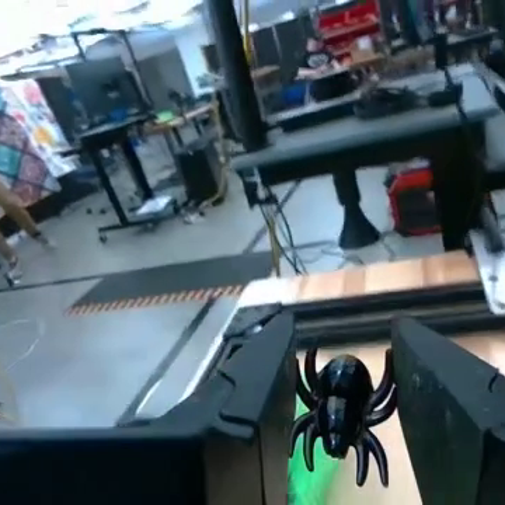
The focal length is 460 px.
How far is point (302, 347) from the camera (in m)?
0.49
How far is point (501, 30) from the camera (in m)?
0.39
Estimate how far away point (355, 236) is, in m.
2.63
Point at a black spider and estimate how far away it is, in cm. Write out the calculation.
Position in the image: (341, 400)
Edges: (304, 413), (386, 418)
Size in pixels = √((386 - 304)² + (418 - 413)²) = 82 px
Physical size ≈ 1.8 cm
Depth = focal length · physical size / size in pixels = 460 · 1.8 / 82 = 10.1 cm
